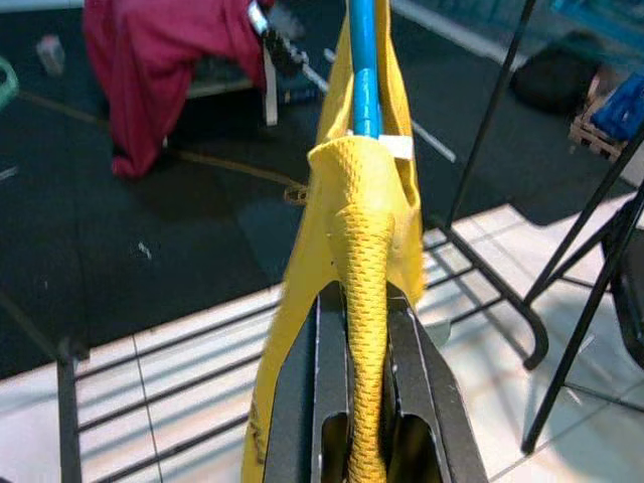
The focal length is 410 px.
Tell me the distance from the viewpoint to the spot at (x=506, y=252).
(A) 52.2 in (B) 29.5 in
(A) 52.2 in
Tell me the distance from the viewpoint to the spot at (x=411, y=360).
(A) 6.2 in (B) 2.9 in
(B) 2.9 in
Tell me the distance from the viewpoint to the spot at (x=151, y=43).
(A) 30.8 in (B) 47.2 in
(B) 47.2 in
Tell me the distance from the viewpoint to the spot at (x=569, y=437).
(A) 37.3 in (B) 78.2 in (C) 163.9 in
(A) 37.3 in
